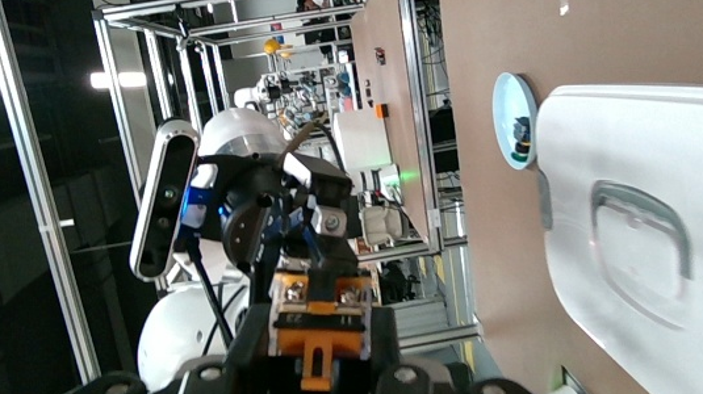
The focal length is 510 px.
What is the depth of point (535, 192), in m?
0.953
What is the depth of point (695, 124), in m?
0.293
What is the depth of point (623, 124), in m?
0.364
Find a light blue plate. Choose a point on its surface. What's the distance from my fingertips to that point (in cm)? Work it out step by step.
Where the fingertips would meet: pixel (324, 336), depth ≈ 16.4 cm
Light blue plate: pixel (514, 100), depth ≈ 92.1 cm
Forward = object depth - fingertip depth = 92.1 - 16.4 = 75.7 cm
Right of the fingertips ≈ 29.4 cm
Down from the fingertips ≈ -15.3 cm
Straight-line distance = √(forward² + right² + down²) = √(75.7² + 29.4² + (-15.3)²) = 82.6 cm
